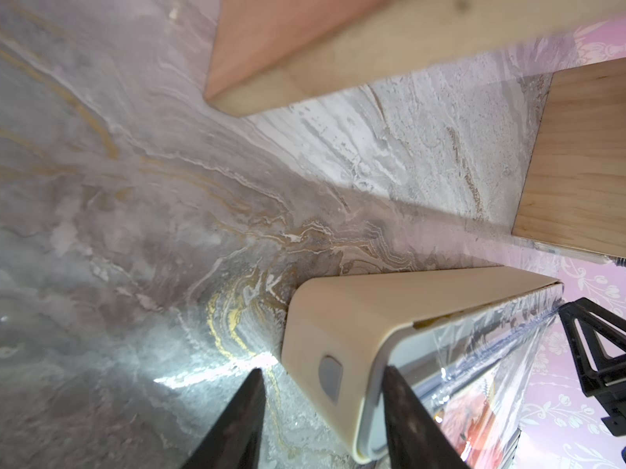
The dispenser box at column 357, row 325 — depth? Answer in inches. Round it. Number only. 4
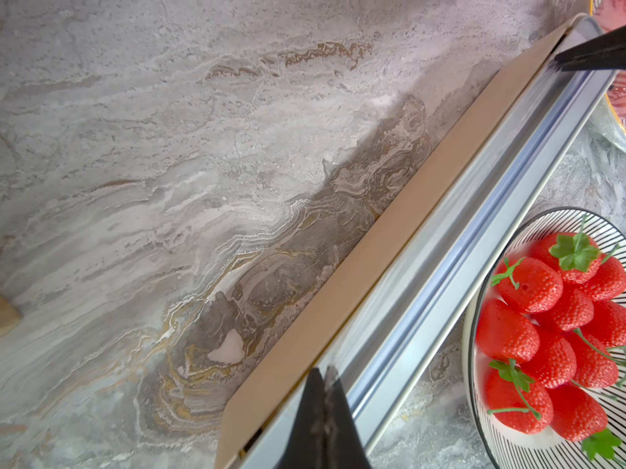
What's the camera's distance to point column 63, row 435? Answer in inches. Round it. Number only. 6
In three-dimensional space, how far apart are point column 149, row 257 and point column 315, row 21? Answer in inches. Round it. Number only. 7
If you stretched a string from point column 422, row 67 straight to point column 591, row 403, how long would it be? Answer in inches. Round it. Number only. 11
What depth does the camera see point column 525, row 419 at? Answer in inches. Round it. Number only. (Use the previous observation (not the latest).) 27
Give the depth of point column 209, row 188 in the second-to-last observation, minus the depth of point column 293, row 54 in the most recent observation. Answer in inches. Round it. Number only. -3
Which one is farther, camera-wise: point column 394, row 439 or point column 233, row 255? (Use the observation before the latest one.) point column 233, row 255
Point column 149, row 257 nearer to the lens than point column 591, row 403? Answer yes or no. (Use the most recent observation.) Yes.
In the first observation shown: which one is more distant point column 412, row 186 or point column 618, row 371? point column 618, row 371
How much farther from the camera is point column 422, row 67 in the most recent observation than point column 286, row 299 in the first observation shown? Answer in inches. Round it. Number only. 3
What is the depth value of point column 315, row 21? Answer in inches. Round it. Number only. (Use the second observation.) 7
